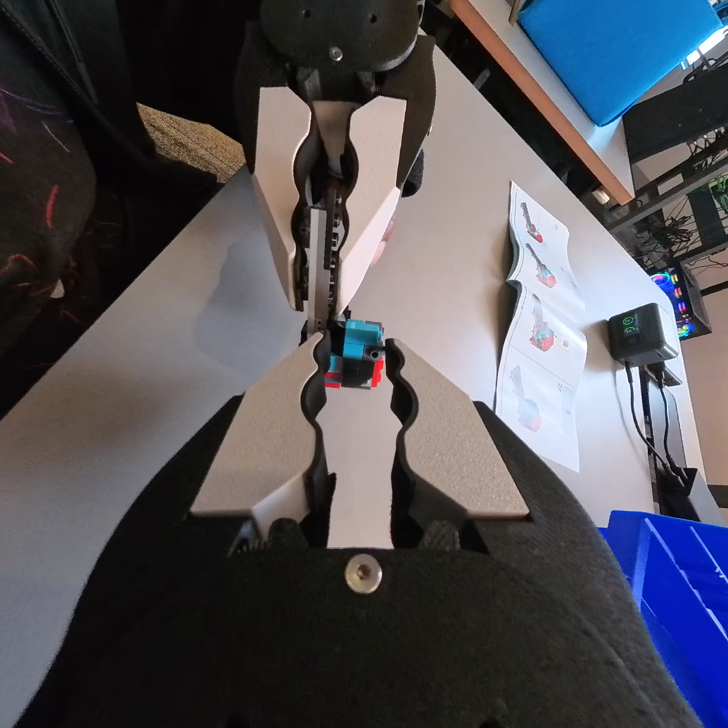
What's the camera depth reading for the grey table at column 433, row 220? It's about 33.0 cm away.
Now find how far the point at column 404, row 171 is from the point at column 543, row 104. About 100.6 cm, straight-line.
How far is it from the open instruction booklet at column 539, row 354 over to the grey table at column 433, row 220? Roughly 18.9 cm in a straight line.
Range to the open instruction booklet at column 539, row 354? Depth: 34.2 cm.
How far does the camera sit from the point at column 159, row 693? It's about 3.9 cm away.
